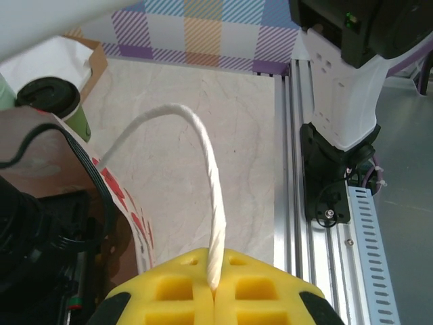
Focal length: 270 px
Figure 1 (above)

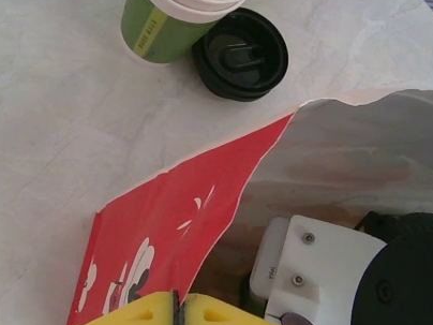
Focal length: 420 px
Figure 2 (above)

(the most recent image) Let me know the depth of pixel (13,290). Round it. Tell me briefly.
The picture puts pixel (13,290) at a depth of 29 cm.
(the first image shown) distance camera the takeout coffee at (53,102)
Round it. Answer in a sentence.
In camera coordinates, the takeout coffee at (53,102) has a depth of 38 cm.
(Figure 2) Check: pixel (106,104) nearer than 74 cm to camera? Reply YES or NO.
YES.
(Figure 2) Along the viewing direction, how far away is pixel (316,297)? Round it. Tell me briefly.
The z-distance from the camera to pixel (316,297) is 18 cm.
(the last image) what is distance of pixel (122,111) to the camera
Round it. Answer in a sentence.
From the look of it, pixel (122,111) is 36 cm from the camera.
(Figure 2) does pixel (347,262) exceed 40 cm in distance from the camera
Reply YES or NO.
NO.
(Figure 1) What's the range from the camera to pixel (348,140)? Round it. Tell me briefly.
Pixel (348,140) lies at roughly 33 cm from the camera.
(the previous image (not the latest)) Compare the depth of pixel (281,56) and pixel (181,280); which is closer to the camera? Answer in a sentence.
Of pixel (281,56) and pixel (181,280), nearest the camera position is pixel (181,280).
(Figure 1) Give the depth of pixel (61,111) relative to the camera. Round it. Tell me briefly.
The camera sees pixel (61,111) at a depth of 39 cm.
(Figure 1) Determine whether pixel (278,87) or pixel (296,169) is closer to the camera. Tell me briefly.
Depth-wise, of pixel (278,87) and pixel (296,169), the nearer is pixel (296,169).
